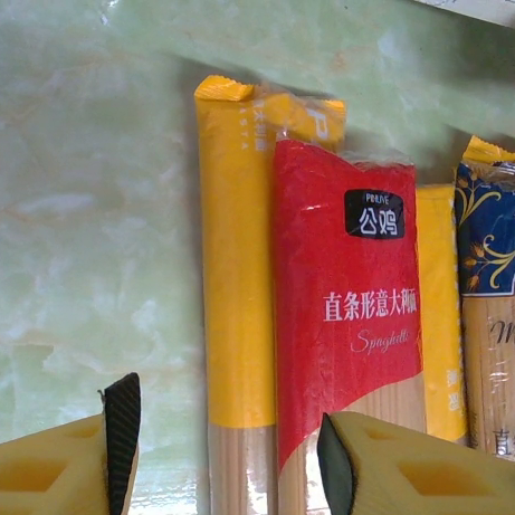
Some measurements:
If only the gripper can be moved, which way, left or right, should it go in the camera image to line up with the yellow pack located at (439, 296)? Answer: Right
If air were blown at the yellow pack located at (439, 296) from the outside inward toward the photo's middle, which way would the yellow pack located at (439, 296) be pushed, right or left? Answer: Left
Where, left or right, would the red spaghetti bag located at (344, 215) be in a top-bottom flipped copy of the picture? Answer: Right
